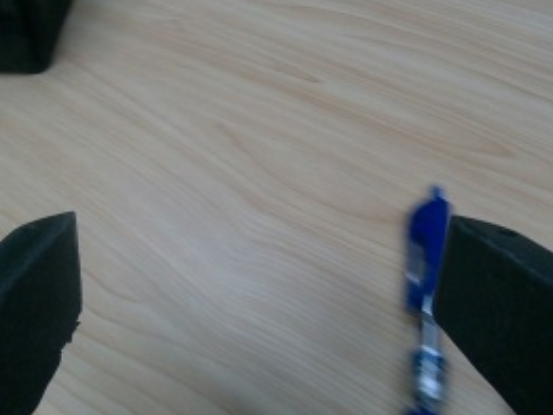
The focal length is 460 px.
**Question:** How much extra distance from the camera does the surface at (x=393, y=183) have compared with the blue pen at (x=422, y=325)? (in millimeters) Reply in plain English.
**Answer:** Just about 47 millimetres.

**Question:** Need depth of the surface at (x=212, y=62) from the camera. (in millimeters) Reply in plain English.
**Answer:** It's roughly 260 millimetres from the lens.

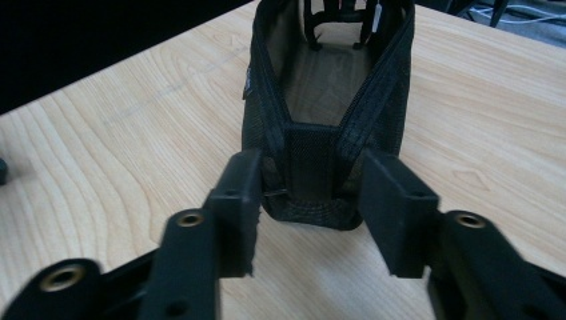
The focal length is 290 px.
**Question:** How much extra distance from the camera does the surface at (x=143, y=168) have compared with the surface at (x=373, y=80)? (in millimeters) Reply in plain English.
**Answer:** Just about 92 millimetres.

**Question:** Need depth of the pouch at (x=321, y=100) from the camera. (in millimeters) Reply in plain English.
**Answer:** It's roughly 234 millimetres from the lens.

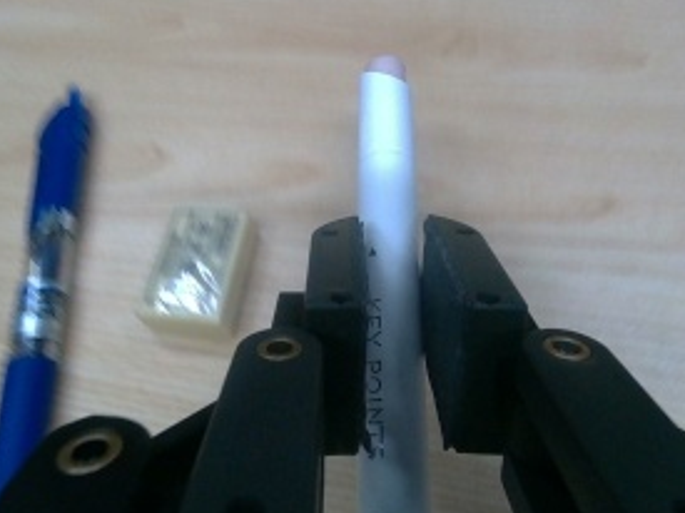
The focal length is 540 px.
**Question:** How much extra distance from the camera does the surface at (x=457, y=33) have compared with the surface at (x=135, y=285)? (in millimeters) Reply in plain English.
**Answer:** Just about 36 millimetres.

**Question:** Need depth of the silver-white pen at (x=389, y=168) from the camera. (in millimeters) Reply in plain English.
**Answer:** It's roughly 112 millimetres from the lens.

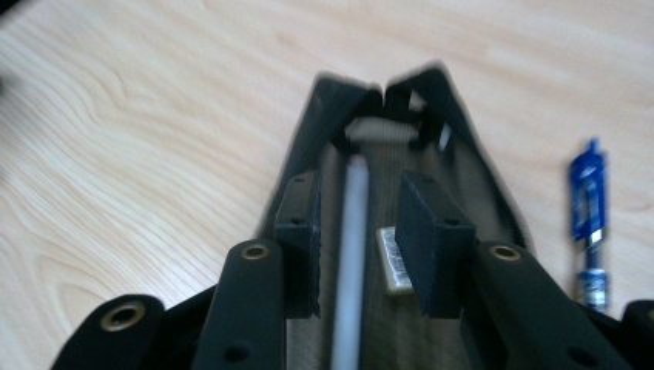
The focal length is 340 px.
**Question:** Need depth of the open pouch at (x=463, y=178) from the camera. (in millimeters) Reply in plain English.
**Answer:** It's roughly 188 millimetres from the lens.

